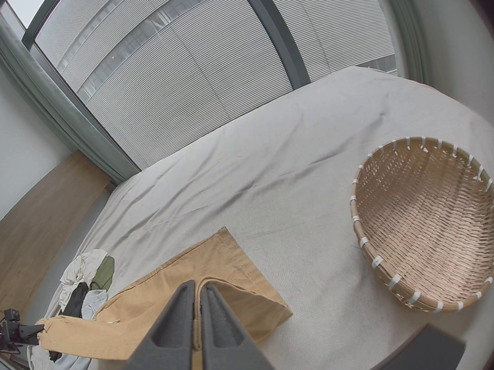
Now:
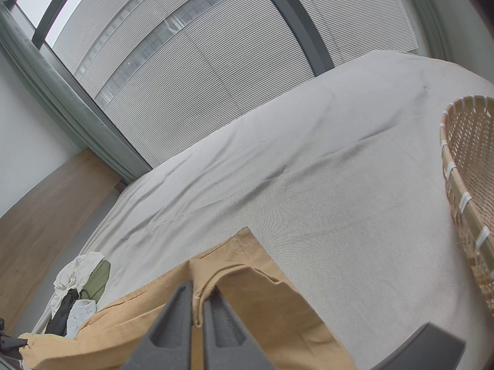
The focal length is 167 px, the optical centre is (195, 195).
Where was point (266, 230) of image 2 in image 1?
[237, 229]
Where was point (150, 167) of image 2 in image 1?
[138, 169]
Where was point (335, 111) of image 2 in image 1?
[299, 133]
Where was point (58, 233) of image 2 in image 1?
[55, 234]
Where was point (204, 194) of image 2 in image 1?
[193, 200]
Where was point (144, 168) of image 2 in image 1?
[132, 169]
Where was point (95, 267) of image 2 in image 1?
[101, 262]
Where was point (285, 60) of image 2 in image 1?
[265, 74]
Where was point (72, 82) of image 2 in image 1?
[63, 85]
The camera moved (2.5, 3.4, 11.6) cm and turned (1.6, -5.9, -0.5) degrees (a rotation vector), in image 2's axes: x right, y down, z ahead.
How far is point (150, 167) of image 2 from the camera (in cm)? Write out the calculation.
In image 1: (138, 169)
Lens distortion: small
Without the rotation = (138, 169) rotated by (-1.6, 5.9, 0.5) degrees = (157, 174)
Disparity in x = 157 - 150 = 7 px, too small to triangulate
Depth by eye ≈ 133.4 cm
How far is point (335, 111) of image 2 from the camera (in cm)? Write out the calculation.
In image 1: (299, 133)
Lens distortion: too large to triangulate
Depth by eye ≈ 32.9 cm
